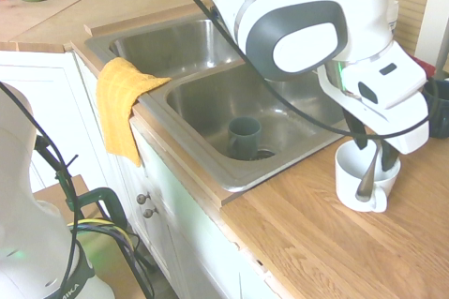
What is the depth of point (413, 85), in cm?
40.6
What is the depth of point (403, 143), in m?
0.432
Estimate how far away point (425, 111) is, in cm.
42.3
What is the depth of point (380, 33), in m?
0.409
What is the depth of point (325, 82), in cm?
56.4
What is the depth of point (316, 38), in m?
0.366
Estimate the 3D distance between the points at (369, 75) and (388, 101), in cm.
3.8
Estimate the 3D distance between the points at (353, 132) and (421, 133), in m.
0.156
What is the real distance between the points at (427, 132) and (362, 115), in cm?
9.1
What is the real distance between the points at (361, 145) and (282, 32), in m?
0.312
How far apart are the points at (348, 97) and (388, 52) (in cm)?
10.3
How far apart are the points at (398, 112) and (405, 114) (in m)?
0.008
